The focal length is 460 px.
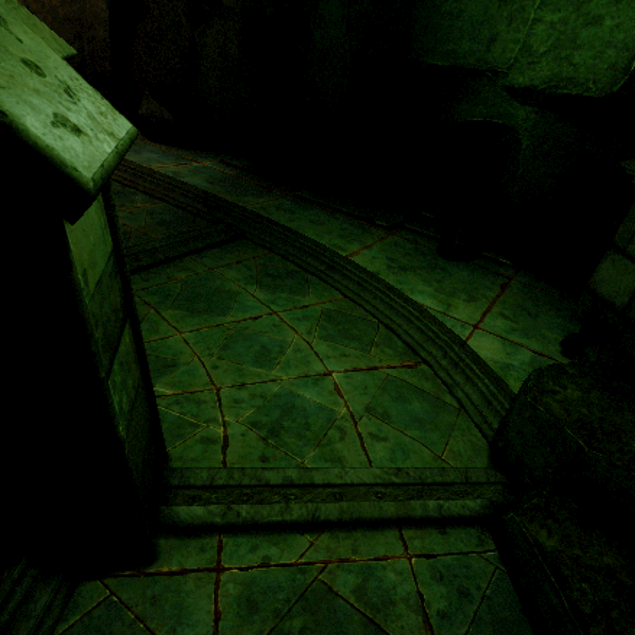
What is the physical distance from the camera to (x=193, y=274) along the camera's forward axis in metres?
5.92

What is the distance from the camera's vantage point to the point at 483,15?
5910 millimetres

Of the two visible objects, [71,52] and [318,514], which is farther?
[71,52]

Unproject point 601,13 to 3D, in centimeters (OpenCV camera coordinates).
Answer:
(283, -298, 474)

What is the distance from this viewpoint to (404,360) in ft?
16.2

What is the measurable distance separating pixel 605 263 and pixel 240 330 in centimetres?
454

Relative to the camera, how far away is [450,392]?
14.9 ft

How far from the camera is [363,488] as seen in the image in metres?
3.28

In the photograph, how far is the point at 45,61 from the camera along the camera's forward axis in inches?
78.0

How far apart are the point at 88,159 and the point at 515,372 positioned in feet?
13.7

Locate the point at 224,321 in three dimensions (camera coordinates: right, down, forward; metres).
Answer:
(-0.97, 0.08, 5.07)

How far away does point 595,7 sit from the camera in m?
4.76

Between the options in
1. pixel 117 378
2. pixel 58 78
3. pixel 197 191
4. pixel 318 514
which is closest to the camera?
pixel 58 78

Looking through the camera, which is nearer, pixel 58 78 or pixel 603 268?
pixel 58 78

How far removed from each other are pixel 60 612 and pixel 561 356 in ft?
16.4

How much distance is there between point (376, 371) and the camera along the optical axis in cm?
468

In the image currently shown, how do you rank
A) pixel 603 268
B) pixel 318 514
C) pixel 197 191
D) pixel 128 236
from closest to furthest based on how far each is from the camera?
pixel 318 514 < pixel 603 268 < pixel 128 236 < pixel 197 191

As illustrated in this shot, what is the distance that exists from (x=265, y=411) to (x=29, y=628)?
207 cm

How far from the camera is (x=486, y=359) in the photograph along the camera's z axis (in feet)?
15.4

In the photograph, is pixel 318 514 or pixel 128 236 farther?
pixel 128 236

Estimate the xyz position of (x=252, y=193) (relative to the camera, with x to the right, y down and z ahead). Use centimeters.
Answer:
(-107, -206, 832)

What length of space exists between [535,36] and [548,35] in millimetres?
142

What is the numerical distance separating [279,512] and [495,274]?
5.33 meters
